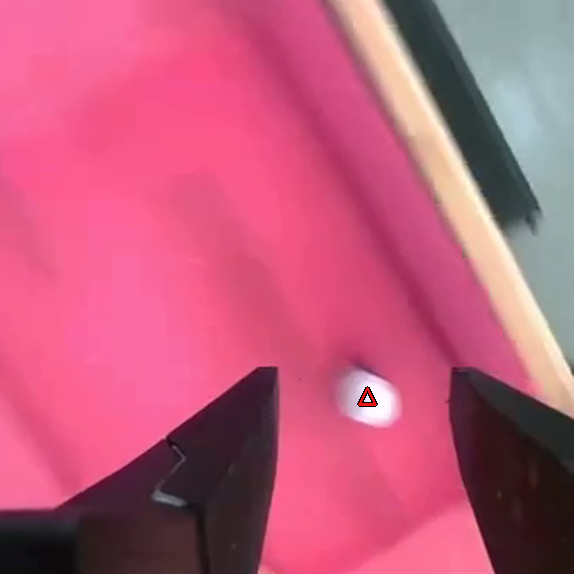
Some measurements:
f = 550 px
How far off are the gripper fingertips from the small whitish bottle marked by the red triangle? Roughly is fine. 9 cm
